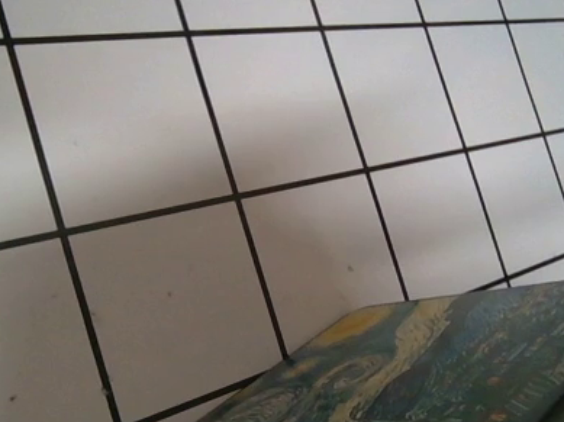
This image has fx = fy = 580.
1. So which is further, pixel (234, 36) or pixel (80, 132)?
Pixel (234, 36)
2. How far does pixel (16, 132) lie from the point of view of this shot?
27.6 cm
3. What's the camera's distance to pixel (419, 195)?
40.4 cm
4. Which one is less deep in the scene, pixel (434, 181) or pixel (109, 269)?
Pixel (109, 269)
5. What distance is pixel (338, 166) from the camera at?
37.3 cm
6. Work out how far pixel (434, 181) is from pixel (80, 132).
24.4 cm
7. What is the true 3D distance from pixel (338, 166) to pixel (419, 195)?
6.9 cm
